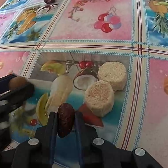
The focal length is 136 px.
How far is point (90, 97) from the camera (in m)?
0.10
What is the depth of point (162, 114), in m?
0.09
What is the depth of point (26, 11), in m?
0.28
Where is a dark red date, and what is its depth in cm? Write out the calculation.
Position in the image: (64, 122)
Edges: (66, 103), (66, 136)
Size in pixels = 136 − 103 = 33 px
Physical size ≈ 2.9 cm
Depth = focal length × physical size ÷ size in pixels = 136 × 2.9 ÷ 33 = 12.0 cm
